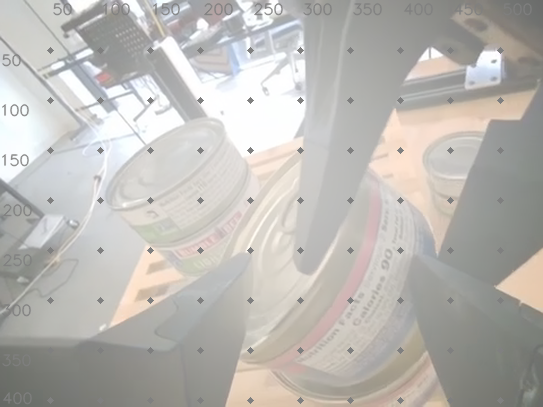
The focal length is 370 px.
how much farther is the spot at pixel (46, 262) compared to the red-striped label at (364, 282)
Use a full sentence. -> The front-to-back separation from the red-striped label at (364, 282) back to the spot at pixel (46, 262) is 261 cm.
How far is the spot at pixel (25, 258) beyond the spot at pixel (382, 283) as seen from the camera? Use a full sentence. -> The additional distance from the camera to the spot at pixel (25, 258), beyond the spot at pixel (382, 283), is 259 cm.
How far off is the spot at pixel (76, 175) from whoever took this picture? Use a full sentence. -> Seen from the camera, the spot at pixel (76, 175) lies at a depth of 377 cm.
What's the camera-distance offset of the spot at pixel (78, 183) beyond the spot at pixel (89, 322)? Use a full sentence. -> The camera's distance to the spot at pixel (78, 183) is greater than its distance to the spot at pixel (89, 322) by 149 cm.
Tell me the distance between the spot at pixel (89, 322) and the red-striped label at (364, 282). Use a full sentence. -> A straight line from the spot at pixel (89, 322) to the red-striped label at (364, 282) would be 231 cm long.
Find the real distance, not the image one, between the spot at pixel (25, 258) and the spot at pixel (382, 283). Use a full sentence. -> The estimated distance from the spot at pixel (382, 283) to the spot at pixel (25, 258) is 316 cm.
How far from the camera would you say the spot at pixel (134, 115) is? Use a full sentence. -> The z-distance from the camera to the spot at pixel (134, 115) is 375 cm.
